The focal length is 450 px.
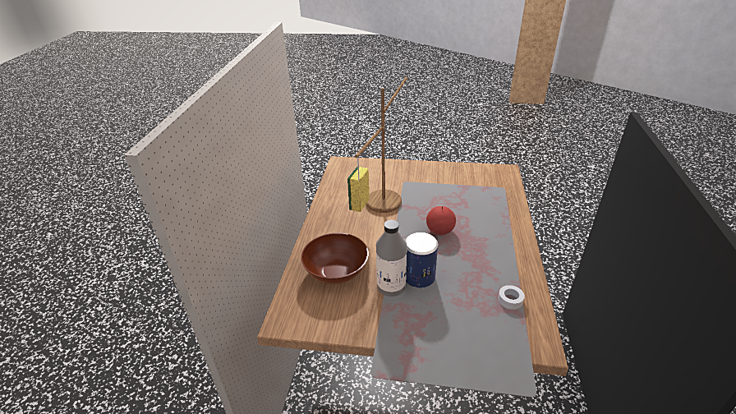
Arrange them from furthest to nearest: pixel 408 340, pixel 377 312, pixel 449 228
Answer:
pixel 449 228 → pixel 377 312 → pixel 408 340

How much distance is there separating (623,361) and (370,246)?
31.32 inches

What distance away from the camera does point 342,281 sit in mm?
1018

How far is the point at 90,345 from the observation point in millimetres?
1790

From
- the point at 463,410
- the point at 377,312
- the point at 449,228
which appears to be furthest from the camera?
the point at 463,410

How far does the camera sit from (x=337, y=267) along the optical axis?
1100mm

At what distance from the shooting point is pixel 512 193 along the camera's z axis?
1338mm

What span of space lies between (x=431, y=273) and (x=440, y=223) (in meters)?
0.172

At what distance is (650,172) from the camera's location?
1.189m

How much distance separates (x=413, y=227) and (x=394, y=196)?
0.448 ft

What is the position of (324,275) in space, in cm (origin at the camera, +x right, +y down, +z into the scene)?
(-10.2, 16.3, 107.9)

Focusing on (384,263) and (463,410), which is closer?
(384,263)

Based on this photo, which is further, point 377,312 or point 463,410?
point 463,410

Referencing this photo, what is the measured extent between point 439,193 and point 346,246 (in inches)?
14.60

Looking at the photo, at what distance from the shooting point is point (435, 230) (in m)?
1.159

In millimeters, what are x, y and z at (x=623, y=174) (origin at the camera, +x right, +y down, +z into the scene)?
(760, -97, 1353)

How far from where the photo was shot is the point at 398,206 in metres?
1.286

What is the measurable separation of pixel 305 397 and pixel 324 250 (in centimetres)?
73.0

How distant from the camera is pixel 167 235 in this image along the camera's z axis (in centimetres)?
79.5

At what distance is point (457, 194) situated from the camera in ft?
4.395

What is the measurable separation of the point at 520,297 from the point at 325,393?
901 mm

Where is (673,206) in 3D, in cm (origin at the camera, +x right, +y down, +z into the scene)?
(71.7, -0.1, 106.4)
